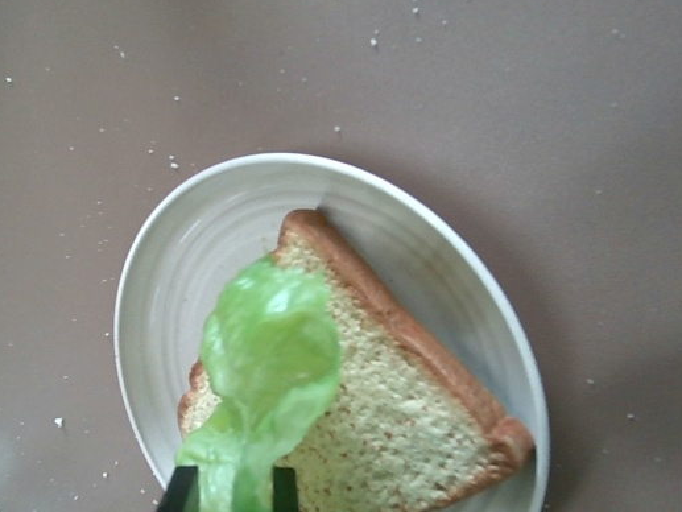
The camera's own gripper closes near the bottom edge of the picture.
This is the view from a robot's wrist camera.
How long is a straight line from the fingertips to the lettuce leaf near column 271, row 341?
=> Distance is 0.053 metres.
